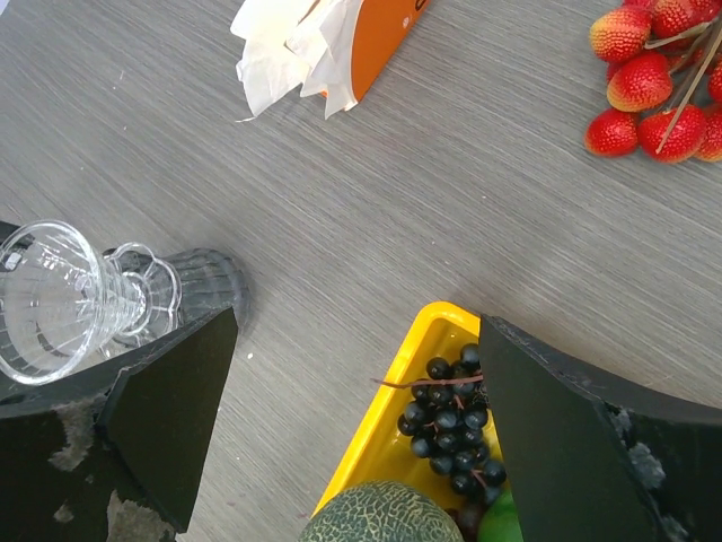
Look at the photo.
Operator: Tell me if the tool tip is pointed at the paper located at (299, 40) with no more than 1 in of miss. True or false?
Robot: False
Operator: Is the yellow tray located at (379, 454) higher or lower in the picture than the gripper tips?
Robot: In the picture, the yellow tray located at (379, 454) appears lower than the gripper tips.
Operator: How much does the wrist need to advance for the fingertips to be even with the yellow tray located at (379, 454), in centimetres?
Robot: 3.4 cm in the pointing direction.
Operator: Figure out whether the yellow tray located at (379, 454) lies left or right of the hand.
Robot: Pretty sure it's right.
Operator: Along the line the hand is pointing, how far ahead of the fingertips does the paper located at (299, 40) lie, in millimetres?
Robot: The paper located at (299, 40) is 248 mm ahead.
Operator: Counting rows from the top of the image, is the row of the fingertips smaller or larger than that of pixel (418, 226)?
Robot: The row number is larger for the fingertips.
